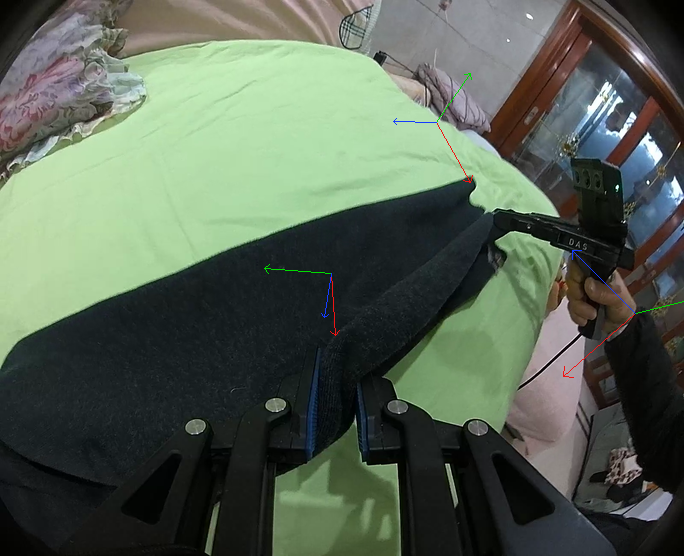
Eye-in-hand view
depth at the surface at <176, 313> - 123 millimetres
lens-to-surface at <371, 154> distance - 287 millimetres
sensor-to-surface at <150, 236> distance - 161 millimetres
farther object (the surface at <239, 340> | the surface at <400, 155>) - the surface at <400, 155>
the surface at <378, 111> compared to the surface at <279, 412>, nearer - the surface at <279, 412>
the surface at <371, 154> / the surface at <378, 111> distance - 170 millimetres
